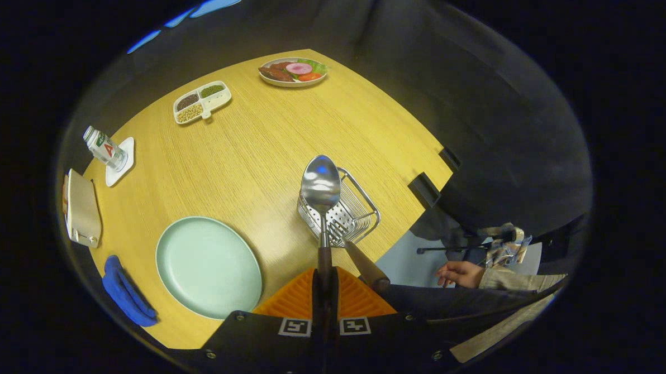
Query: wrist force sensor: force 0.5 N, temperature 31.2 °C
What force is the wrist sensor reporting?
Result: The wrist sensor is reporting a force of 0.5 N.
Query: How far is the pale green plate @ (209, 265) from me, looking through this camera (centimeters)? Round it. Don't use digits.
Result: twenty-one centimetres
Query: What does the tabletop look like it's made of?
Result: Light wood or wood-look laminate
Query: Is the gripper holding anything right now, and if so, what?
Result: A metal spoon with a dark handle
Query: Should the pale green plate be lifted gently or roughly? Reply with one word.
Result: Gently
